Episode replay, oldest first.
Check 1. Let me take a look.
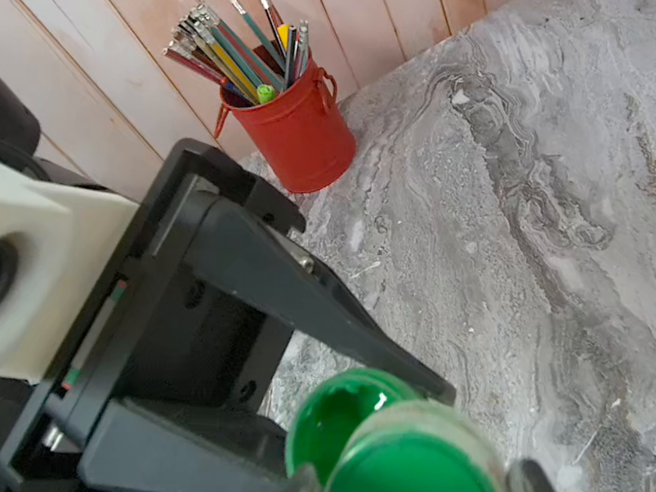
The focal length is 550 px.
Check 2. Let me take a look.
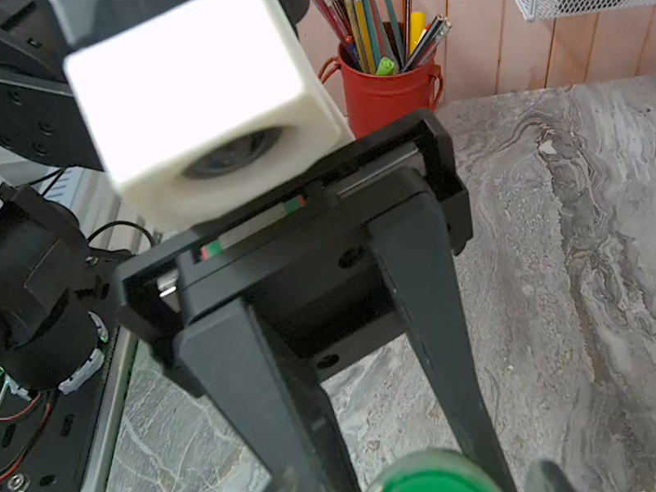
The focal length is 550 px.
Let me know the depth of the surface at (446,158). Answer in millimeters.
That's 156 millimetres.
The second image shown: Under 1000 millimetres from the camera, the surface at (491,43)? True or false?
True
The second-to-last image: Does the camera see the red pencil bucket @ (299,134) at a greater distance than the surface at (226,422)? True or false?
True
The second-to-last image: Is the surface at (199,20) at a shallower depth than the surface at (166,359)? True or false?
False
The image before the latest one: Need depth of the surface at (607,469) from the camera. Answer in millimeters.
The depth is 329 millimetres.
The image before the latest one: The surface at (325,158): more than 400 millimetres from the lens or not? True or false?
True
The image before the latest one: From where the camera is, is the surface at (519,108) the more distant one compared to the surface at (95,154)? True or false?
False
